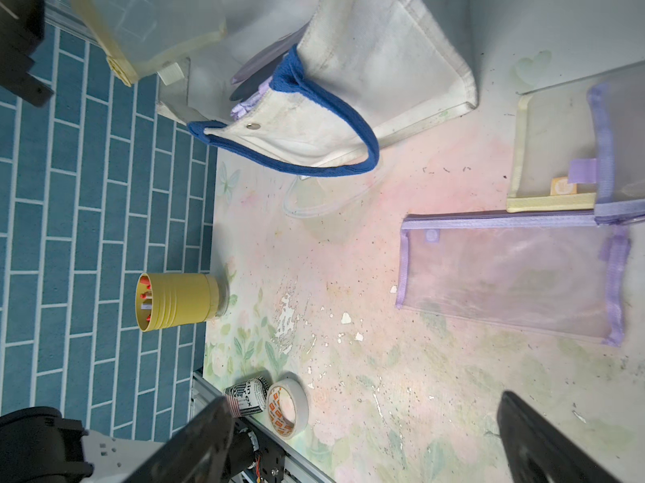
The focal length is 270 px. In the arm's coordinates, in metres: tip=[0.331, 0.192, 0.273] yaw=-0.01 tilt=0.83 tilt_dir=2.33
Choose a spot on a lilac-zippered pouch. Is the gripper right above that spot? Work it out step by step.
Lilac-zippered pouch: at (521, 270)
Where the gripper would land: (502, 319)
Gap right in the picture ≈ 0.021 m
Gap up in the picture ≈ 0.050 m
Picture right, in the arm's axes = (cos(yaw), sin(yaw)) = (cos(-0.01), sin(-0.01)) = (1.000, -0.010)
Picture up, in the arm's axes = (-sin(yaw), cos(yaw)) = (0.010, 1.000)
Move = gap right × picture right + gap up × picture up = 0.021 × (1.000, -0.010) + 0.050 × (0.010, 1.000) = (0.022, 0.050) m
Target = tip + move = (0.331, 0.192) + (0.022, 0.050) = (0.353, 0.242) m
Distance to move = √(0.022² + 0.050²) = 0.055 m
Lined up (within 0.02 m)? 0.055 ≥ 0.02, so no
